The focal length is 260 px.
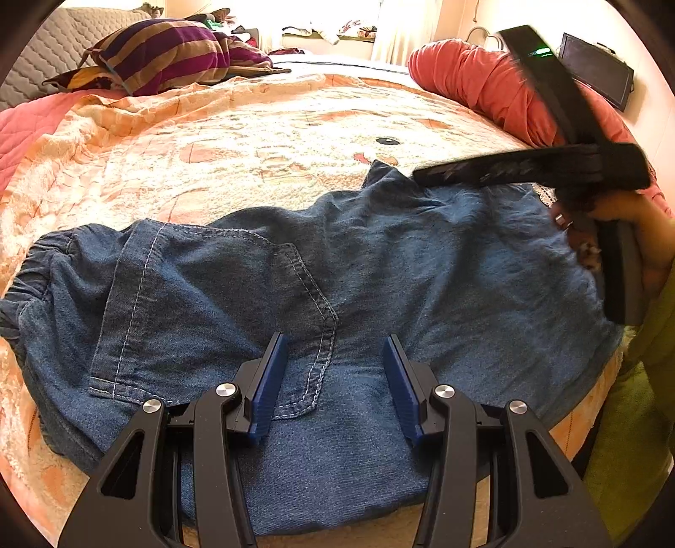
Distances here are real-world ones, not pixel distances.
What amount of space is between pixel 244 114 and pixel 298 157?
0.194 m

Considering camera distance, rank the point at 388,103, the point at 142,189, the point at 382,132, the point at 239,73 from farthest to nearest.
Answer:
the point at 239,73 > the point at 388,103 > the point at 382,132 > the point at 142,189

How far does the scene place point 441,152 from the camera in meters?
0.314

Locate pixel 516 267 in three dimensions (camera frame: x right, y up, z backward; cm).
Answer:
(12.9, 0.7, -15.2)

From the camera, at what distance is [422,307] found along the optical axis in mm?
126

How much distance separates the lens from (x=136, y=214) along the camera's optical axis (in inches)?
6.85

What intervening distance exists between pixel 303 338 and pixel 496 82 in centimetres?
86.2

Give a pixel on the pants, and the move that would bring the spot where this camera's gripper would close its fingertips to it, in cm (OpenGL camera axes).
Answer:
(337, 274), offset (0.1, 3.6, 0.0)

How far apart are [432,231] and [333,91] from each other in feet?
1.609

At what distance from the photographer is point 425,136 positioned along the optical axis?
354 millimetres

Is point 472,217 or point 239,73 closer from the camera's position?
point 472,217

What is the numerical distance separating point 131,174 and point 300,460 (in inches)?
12.82

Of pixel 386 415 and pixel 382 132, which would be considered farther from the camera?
pixel 382 132

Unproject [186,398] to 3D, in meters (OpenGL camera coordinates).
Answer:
(-0.058, -0.048, -0.081)

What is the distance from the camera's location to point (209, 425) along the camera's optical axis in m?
0.056

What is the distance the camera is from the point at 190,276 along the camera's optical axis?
10.8cm

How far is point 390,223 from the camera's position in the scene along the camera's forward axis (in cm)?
15.8

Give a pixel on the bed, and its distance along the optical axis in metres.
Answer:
[252,139], 0.277 metres

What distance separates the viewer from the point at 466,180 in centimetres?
14.7
